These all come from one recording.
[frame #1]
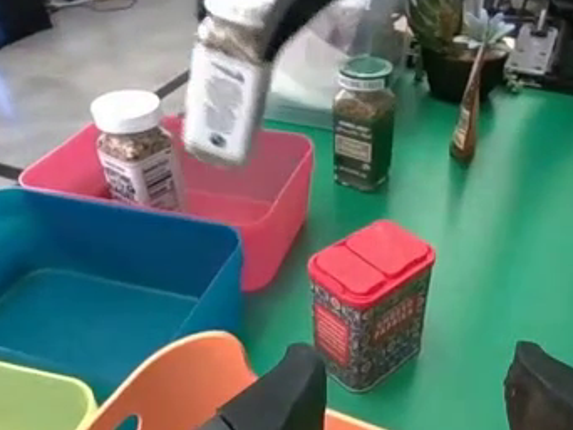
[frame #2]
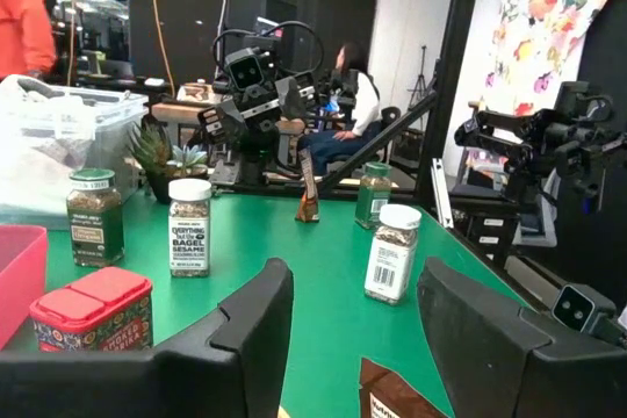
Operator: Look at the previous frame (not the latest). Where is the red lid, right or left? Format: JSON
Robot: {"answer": "right"}
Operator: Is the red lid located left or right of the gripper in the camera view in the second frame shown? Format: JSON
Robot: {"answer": "left"}
